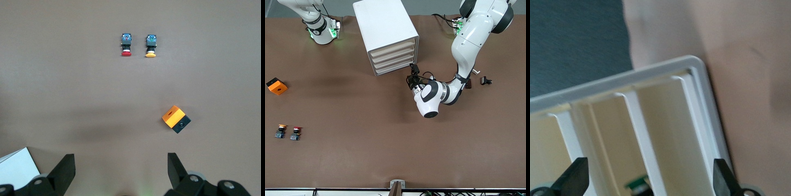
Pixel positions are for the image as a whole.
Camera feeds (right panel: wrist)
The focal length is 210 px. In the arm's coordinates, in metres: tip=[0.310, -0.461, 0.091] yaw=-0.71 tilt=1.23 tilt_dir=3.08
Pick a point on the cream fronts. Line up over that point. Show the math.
Cream fronts: at (673, 137)
Spot straight below the gripper: (752, 127)
Error right in the picture ≈ -0.067 m
Error up in the picture ≈ -0.067 m
Picture right, in the arm's axes = (cos(yaw), sin(yaw)) = (cos(-0.71), sin(-0.71)) = (0.758, -0.652)
Picture up, in the arm's axes = (-sin(yaw), cos(yaw)) = (0.652, 0.758)
Move = error right * picture right + error up * picture up = -0.067 * (0.758, -0.652) + (-0.067) * (0.652, 0.758) = (-0.094, -0.007) m
Goal = tip + move = (0.310, -0.461) + (-0.094, -0.007) = (0.216, -0.468) m
Length of the move = sqrt((-0.094)^2 + (-0.007)^2) = 0.094 m
Already lined up (within 0.02 m)? 0.094 >= 0.02, so no
